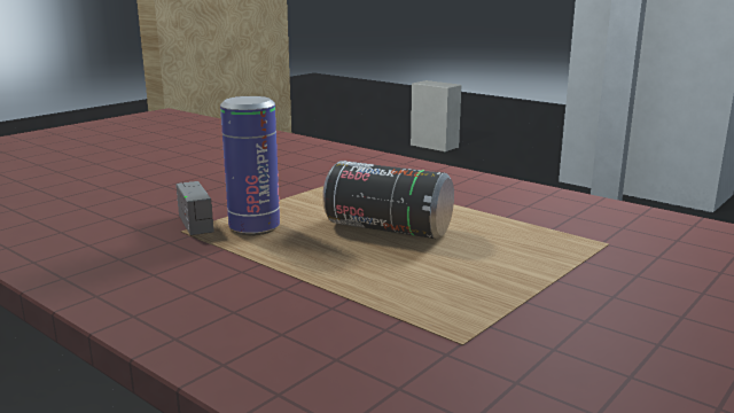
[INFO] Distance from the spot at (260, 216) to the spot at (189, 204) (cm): 7 cm
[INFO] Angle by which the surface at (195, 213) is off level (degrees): 90°
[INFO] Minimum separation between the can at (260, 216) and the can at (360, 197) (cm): 5 cm
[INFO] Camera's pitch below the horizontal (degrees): 19°
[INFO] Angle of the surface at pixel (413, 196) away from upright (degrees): 29°
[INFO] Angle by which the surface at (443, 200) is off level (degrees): 89°
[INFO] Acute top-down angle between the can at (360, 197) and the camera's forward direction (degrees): 66°
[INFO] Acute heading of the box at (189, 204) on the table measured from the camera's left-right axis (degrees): 66°
